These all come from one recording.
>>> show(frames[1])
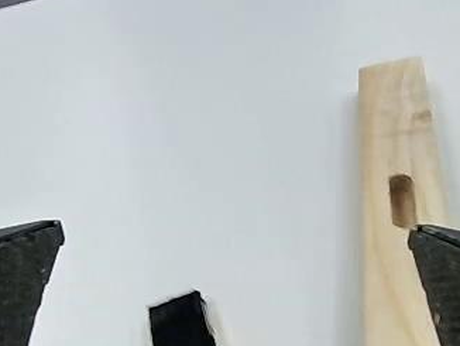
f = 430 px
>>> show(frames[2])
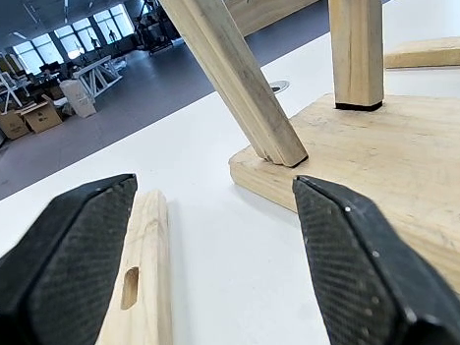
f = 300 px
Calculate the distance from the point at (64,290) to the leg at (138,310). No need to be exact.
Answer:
12 centimeters.
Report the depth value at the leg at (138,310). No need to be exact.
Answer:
16 centimeters.
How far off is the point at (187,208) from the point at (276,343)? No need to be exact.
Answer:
15 centimeters.
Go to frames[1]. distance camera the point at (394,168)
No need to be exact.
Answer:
21 centimeters.
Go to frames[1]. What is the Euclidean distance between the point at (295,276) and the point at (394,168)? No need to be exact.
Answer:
7 centimeters.
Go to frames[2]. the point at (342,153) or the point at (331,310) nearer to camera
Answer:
The point at (331,310).
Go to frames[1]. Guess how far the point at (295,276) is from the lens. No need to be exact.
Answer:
21 centimeters.
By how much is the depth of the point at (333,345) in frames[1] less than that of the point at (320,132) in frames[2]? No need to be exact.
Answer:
7 centimeters.
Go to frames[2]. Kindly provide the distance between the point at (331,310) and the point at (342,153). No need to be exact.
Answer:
16 centimeters.
